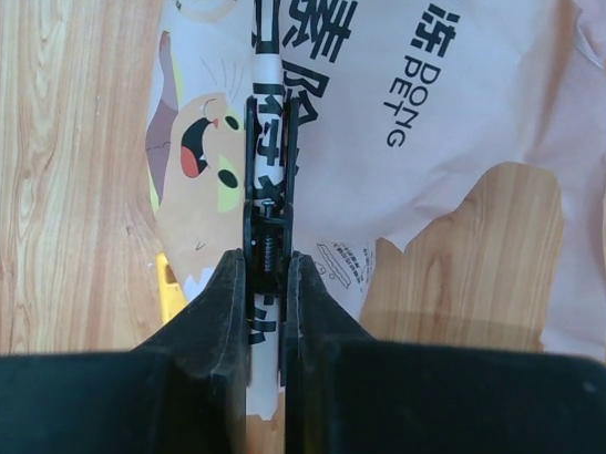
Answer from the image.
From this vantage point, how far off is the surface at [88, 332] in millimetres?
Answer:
325mm
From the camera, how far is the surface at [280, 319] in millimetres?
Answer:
139mm
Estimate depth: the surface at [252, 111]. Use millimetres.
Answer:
144mm
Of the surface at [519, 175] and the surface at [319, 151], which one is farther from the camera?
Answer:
the surface at [519, 175]
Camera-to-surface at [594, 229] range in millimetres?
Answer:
345mm
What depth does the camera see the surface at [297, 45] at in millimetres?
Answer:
160mm
